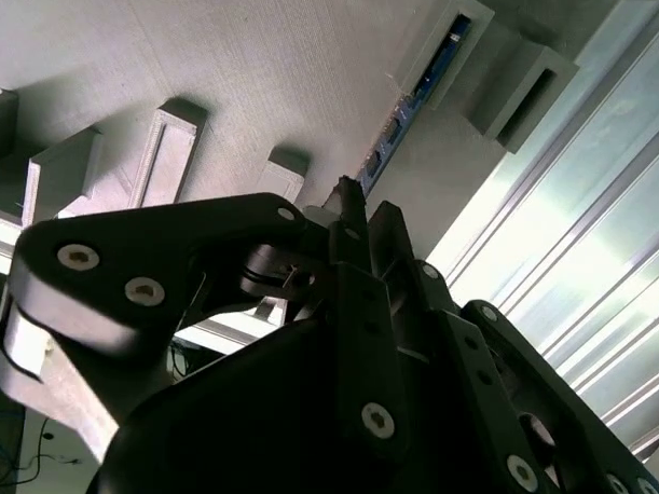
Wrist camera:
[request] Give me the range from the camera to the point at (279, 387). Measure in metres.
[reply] 0.075 metres
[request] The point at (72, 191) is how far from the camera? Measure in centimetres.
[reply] 18.7 centimetres
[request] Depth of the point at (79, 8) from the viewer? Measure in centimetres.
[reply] 15.7 centimetres
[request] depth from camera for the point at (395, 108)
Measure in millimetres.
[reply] 174 millimetres
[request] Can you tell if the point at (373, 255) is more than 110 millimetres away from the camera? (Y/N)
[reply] Y
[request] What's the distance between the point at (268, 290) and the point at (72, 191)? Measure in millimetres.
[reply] 128 millimetres
